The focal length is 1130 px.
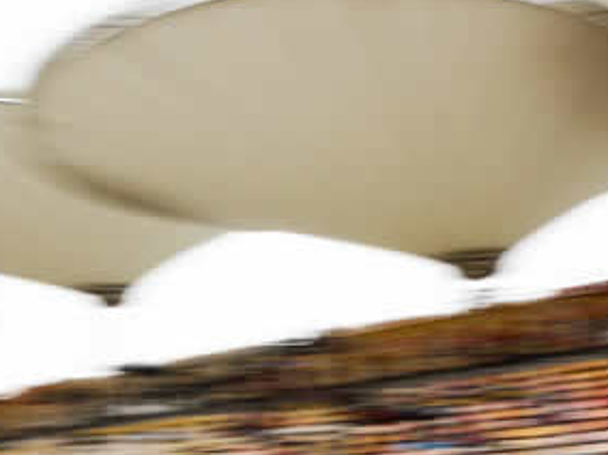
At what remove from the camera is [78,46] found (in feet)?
47.4

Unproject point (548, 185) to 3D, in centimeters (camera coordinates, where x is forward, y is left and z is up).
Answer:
(1953, -418, 71)

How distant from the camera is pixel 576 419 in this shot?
524 inches

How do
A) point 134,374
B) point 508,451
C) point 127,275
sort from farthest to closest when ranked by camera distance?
point 127,275 > point 134,374 > point 508,451

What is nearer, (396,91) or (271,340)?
(396,91)

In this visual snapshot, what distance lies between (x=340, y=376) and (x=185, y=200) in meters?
4.62

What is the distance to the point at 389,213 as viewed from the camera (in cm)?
2006

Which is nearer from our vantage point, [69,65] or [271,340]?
[69,65]

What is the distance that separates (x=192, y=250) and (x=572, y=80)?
11548 millimetres

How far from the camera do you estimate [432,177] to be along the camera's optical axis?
61.7 feet

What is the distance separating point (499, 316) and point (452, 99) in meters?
3.97

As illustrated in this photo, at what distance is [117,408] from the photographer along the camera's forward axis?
18.9 m

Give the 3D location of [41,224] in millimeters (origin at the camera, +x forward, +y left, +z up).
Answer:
(21957, 5152, 65)

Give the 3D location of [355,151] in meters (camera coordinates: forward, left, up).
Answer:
(17.37, -0.78, 1.16)

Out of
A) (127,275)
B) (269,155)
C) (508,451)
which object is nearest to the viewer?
(508,451)

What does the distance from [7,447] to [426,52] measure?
10084 millimetres

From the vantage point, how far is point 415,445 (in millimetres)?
14074

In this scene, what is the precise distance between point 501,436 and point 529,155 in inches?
229

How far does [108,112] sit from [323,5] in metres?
4.28

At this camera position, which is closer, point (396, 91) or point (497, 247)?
point (396, 91)

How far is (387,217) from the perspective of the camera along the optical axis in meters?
20.3

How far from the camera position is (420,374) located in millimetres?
15529

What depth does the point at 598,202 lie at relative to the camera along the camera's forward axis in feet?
70.5
